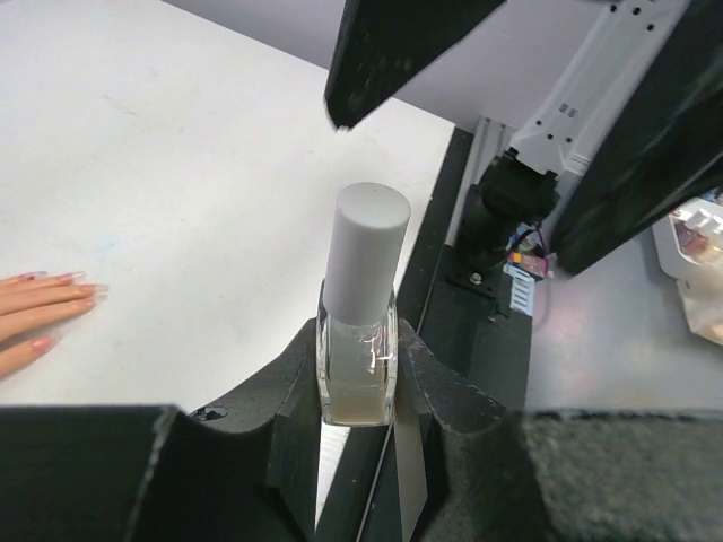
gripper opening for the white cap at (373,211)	1.6 cm
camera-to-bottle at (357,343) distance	11.4 cm
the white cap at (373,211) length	3.5 cm
